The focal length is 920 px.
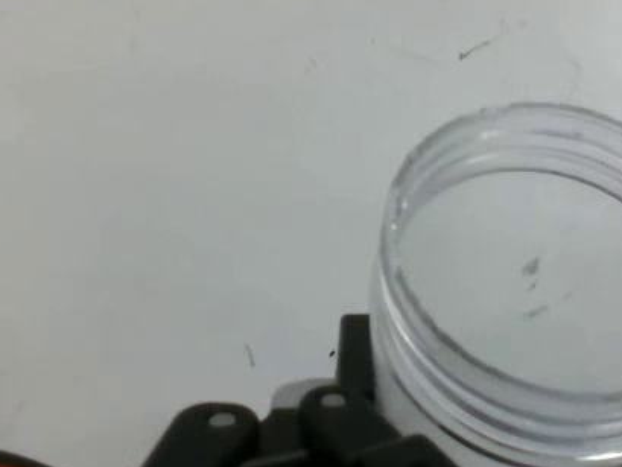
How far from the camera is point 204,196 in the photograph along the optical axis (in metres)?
0.393

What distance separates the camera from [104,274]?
366 mm

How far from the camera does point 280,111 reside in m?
0.428

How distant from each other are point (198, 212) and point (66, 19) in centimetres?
14.7

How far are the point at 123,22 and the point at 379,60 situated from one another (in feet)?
0.422

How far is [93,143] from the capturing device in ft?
1.355

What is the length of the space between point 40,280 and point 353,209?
0.128 metres

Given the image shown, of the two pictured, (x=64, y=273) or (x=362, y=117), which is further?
(x=362, y=117)

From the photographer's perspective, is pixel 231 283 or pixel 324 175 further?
pixel 324 175

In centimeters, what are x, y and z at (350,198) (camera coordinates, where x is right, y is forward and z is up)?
(1.7, 39.4, 1.5)

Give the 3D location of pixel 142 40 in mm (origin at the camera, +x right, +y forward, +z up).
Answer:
(-82, 460, 94)

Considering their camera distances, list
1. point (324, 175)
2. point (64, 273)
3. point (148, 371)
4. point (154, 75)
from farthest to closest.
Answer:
point (154, 75), point (324, 175), point (64, 273), point (148, 371)

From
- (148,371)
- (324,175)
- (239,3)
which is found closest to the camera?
(148,371)

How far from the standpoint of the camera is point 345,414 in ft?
0.459

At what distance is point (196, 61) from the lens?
45.0 centimetres

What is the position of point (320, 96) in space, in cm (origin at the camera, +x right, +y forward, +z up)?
(0.4, 43.6, 6.5)

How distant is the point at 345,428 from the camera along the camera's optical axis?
135 mm

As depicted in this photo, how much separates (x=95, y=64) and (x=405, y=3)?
161 mm

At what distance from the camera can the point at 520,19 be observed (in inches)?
18.86

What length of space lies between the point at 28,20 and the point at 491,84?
23.0 centimetres

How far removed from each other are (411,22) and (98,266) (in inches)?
8.31

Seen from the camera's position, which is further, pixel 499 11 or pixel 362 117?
pixel 499 11

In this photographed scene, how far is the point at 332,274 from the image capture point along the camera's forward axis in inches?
14.46
